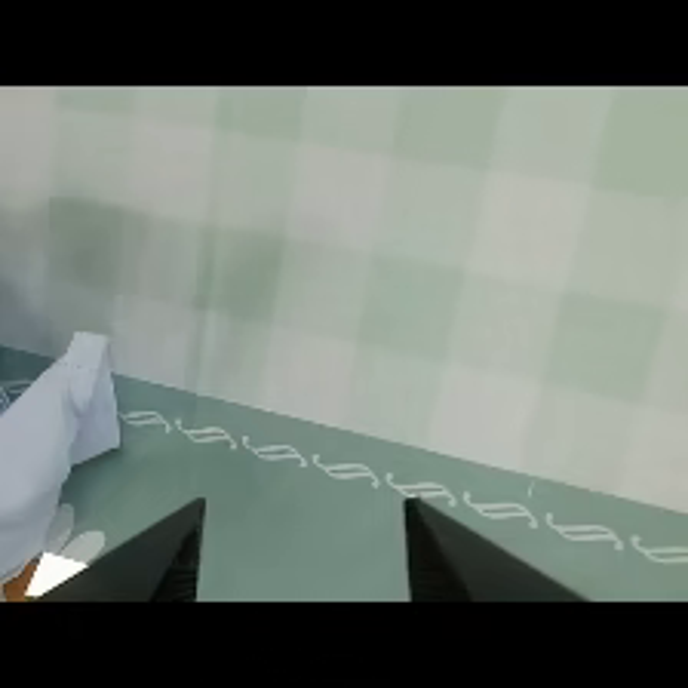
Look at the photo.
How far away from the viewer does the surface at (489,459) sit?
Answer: 312 millimeters.
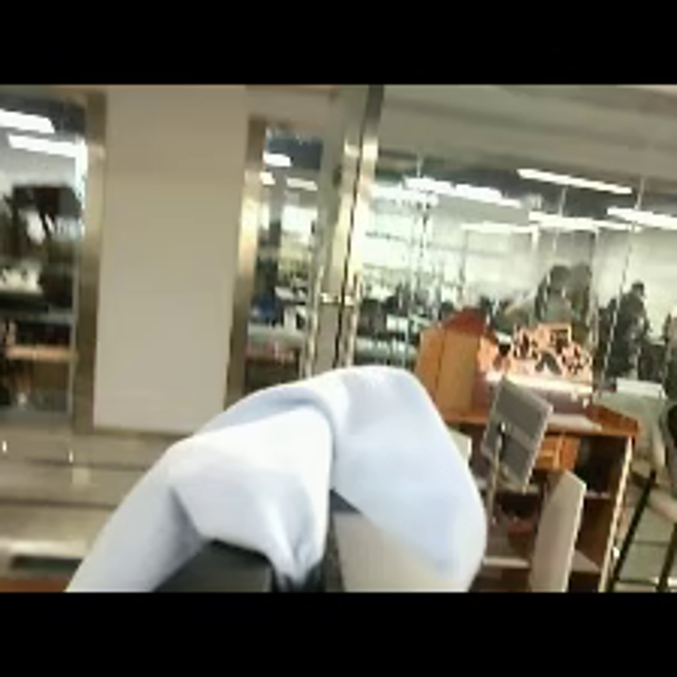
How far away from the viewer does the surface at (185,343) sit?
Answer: 3052 millimeters.
